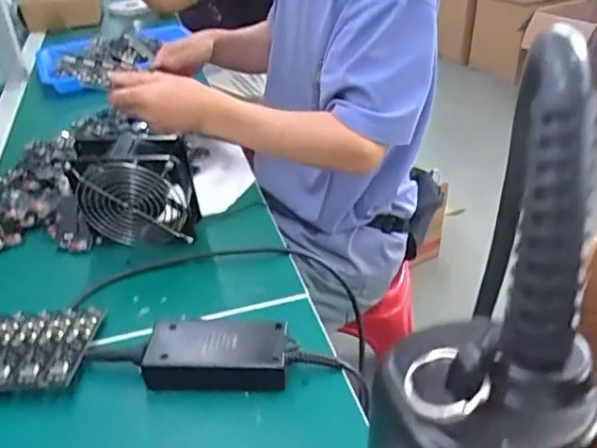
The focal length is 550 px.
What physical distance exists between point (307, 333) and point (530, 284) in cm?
45.1

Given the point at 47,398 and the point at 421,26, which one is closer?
the point at 47,398

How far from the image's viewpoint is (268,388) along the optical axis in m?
0.44

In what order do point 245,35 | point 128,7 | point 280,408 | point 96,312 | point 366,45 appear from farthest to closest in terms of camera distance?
point 128,7 → point 245,35 → point 366,45 → point 96,312 → point 280,408

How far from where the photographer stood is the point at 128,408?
17.38 inches

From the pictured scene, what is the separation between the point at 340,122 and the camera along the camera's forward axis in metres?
0.69

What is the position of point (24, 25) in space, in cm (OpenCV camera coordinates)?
(-72.0, -52.2, 145.8)

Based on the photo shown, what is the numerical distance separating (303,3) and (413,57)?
201mm

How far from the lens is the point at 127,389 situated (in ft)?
1.49

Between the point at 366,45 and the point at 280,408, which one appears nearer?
the point at 280,408

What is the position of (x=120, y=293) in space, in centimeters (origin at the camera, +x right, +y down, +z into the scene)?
(-18.0, 7.0, 55.8)

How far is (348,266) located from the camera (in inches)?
34.46

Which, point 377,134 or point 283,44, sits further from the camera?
point 283,44

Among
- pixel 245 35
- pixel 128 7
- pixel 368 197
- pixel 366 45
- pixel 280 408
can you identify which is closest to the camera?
pixel 280 408

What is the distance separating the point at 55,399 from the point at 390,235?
572 mm

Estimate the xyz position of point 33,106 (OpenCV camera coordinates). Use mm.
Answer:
(-522, -231, 1090)

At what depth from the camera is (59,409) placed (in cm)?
44.0

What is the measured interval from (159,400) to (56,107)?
0.81 meters

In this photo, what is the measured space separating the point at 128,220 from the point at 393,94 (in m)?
0.35

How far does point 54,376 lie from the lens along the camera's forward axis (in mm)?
445

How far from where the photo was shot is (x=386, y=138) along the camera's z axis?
2.356 feet

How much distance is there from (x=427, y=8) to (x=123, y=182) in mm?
406

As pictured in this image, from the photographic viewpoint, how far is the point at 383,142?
722 mm
